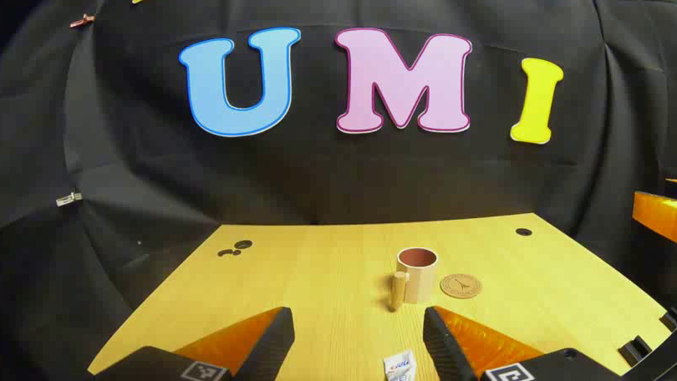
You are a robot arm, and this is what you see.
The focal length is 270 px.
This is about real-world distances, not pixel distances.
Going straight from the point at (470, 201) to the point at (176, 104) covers 91.9 centimetres.
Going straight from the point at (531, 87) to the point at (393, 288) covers 69.0 centimetres.
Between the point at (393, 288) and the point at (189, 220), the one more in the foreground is the point at (393, 288).
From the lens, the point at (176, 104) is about 60.2 centimetres away.
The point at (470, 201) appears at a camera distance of 74.8 centimetres.
